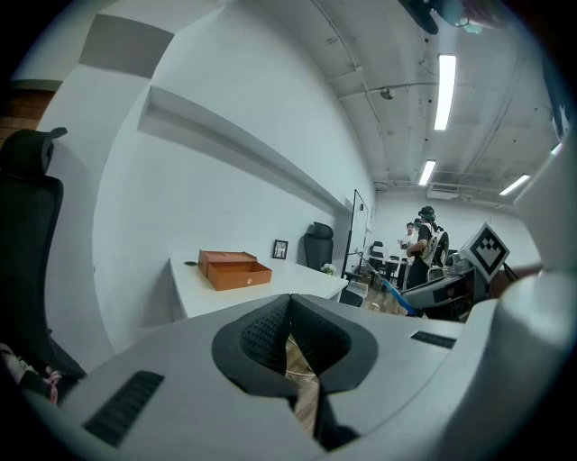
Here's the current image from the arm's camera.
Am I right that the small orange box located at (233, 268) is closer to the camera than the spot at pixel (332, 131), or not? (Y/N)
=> Y
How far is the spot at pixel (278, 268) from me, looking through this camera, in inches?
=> Roughly 36.0 inches
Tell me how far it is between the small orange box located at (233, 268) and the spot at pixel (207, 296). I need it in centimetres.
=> Roughly 25.3 centimetres
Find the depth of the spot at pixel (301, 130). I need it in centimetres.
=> Roughly 110.1 centimetres
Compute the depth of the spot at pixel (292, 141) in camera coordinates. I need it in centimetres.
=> Roughly 102.3 centimetres
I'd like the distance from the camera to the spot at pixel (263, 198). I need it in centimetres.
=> Roughly 108.0 centimetres
